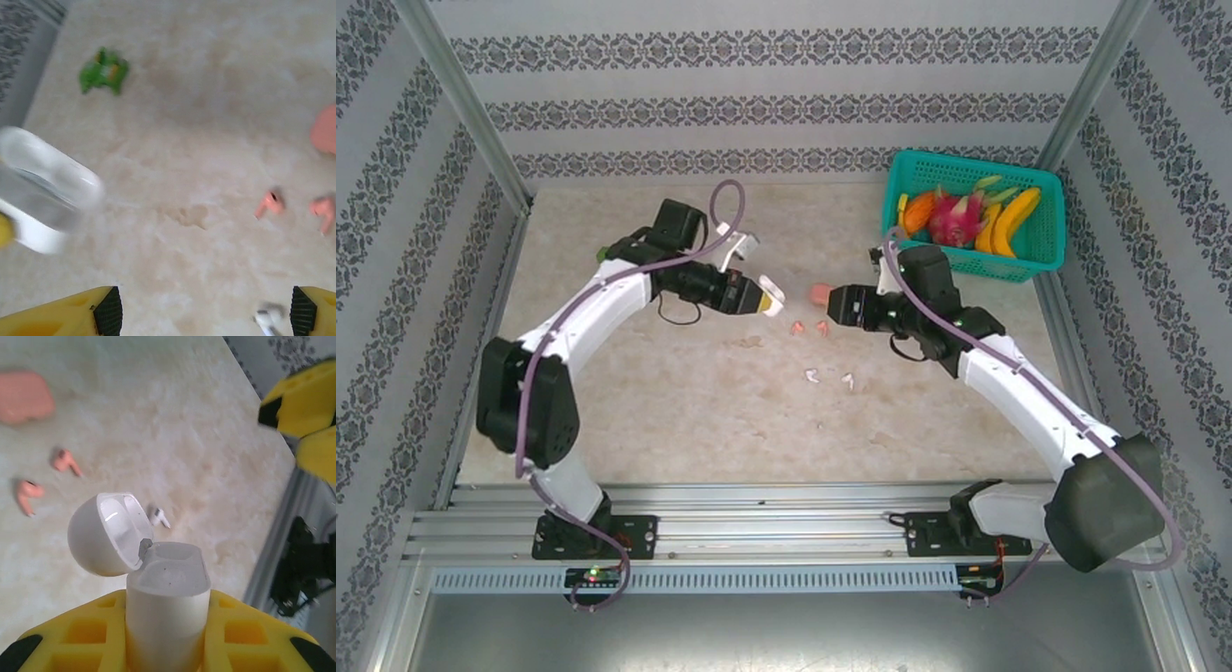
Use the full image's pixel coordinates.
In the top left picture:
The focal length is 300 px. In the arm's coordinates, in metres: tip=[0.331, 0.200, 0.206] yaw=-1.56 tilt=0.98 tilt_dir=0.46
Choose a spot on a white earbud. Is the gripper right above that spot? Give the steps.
White earbud: pixel (268, 322)
Where the gripper would land: (335, 306)
Gap right in the picture ~ -0.054 m
Gap up in the picture ~ -0.011 m
Picture right, in the arm's axes = (cos(yaw), sin(yaw)) = (cos(-1.56), sin(-1.56)) = (0.011, -1.000)
Picture up, in the arm's axes = (-sin(yaw), cos(yaw)) = (1.000, 0.011)
Move = gap right * picture right + gap up * picture up = -0.054 * (0.011, -1.000) + (-0.011) * (1.000, 0.011) = (-0.012, 0.054) m
Target = tip + move = (0.331, 0.200) + (-0.012, 0.054) = (0.319, 0.254) m
Length of the move = sqrt((-0.012)**2 + 0.054**2) = 0.055 m
Lined up (within 0.02 m)? 0.055 >= 0.02, so no
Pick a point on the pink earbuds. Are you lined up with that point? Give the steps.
Pink earbuds: pixel (268, 203)
Where the gripper would land: (335, 306)
Gap right in the picture ~ -0.042 m
Gap up in the picture ~ 0.092 m
Picture right, in the arm's axes = (cos(yaw), sin(yaw)) = (cos(-1.56), sin(-1.56)) = (0.011, -1.000)
Picture up, in the arm's axes = (-sin(yaw), cos(yaw)) = (1.000, 0.011)
Move = gap right * picture right + gap up * picture up = -0.042 * (0.011, -1.000) + 0.092 * (1.000, 0.011) = (0.092, 0.043) m
Target = tip + move = (0.331, 0.200) + (0.092, 0.043) = (0.423, 0.243) m
Length of the move = sqrt(0.092**2 + 0.043**2) = 0.102 m
Lined up (within 0.02 m)? 0.102 >= 0.02, so no
